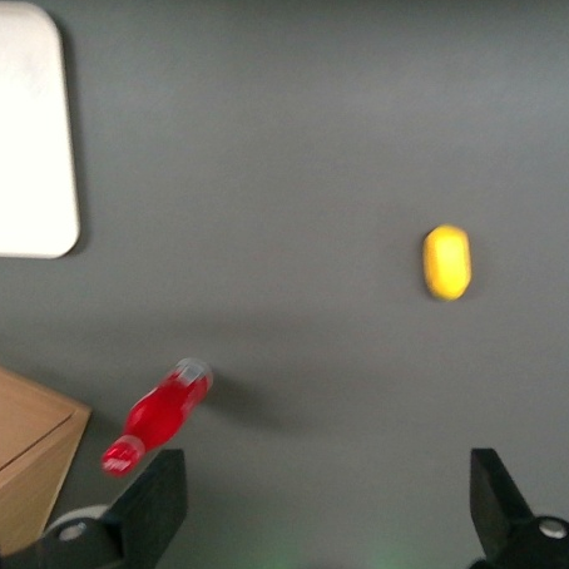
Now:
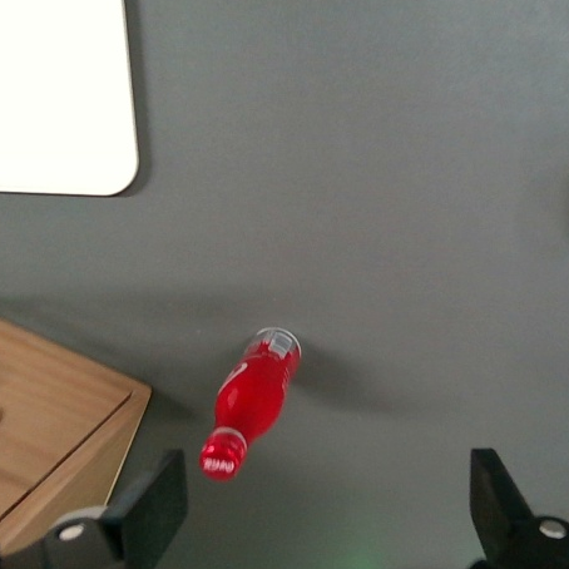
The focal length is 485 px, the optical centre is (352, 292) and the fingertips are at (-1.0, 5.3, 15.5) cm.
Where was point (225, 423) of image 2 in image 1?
[129, 432]
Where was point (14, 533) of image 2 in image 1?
out of view
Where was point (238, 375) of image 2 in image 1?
[150, 395]
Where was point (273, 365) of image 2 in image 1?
[181, 387]
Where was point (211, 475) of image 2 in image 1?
[109, 473]
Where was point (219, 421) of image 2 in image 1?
[126, 431]
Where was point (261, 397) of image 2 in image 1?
[165, 413]
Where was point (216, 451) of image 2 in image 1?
[115, 453]
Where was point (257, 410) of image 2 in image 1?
[160, 423]
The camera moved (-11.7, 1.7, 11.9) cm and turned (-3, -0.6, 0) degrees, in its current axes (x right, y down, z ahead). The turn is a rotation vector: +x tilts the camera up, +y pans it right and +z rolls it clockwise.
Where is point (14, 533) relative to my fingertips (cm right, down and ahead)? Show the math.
In image 1: out of view, so can't triangulate
Depth ≈ 30.0 cm
Right of the camera ≈ -21.2 cm
Down from the camera ≈ 15.1 cm
Offset = (right, down, depth) − fingertips = (-21.2, 15.1, 30.0) − (-1.0, 5.3, 15.5) = (-20.2, 9.8, 14.5) cm
Between the fingers? no
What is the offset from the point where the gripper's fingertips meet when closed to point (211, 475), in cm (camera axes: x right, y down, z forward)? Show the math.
In image 1: (109, 473)
Lens distortion: small
Corrected for the turn = (109, 473) rotated by (3, 0.6, 0) degrees = (120, 444)
Disparity in x = 120 − 211 = -91 px
Pixels from centre = 120 − 352 = -232 px
Depth = (focal length × move right − pixels from centre × move ahead) ÷ disparity = (485 × (-11.7) − (-232) × 11.9) ÷ (-91) = (-5674.5 − (-2760.8)) ÷ (-91) = -2913.7 ÷ (-91) = 32.0 cm
Right of the camera ≈ -9.4 cm
Down from the camera ≈ 12.2 cm
Offset = (right, down, depth) − fingertips = (-9.4, 12.2, 32.0) − (-1.0, 5.3, 15.5) = (-8.4, 6.9, 16.5) cm
Between the fingers? no
